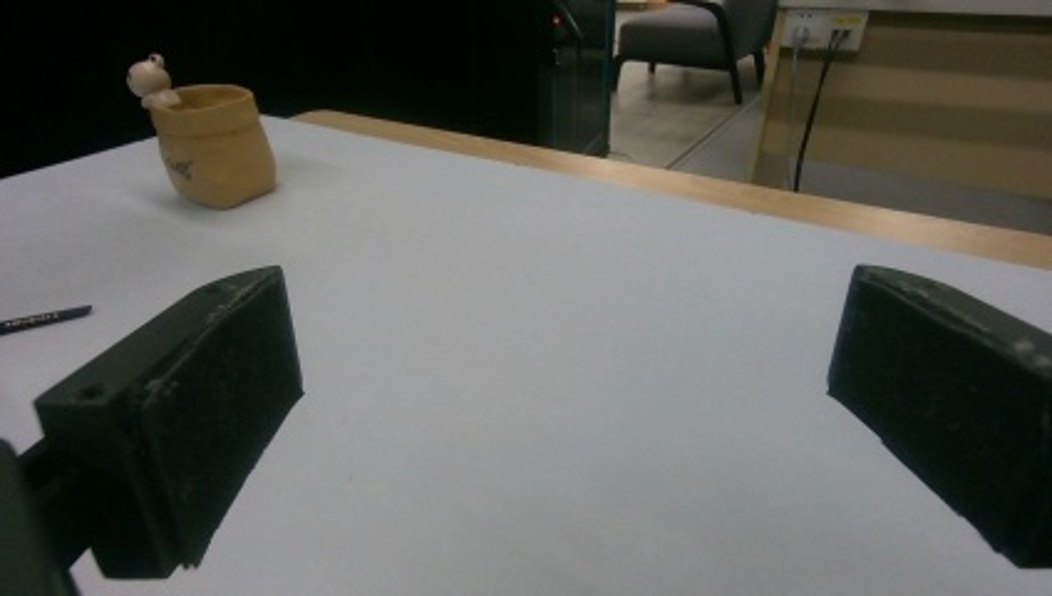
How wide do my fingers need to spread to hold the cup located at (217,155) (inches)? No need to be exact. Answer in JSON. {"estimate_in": 3}
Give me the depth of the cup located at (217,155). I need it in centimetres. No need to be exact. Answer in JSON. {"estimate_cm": 40}
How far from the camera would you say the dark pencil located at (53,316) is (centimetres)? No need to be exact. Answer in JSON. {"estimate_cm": 30}
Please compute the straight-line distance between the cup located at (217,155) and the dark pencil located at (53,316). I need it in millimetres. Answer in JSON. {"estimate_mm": 156}
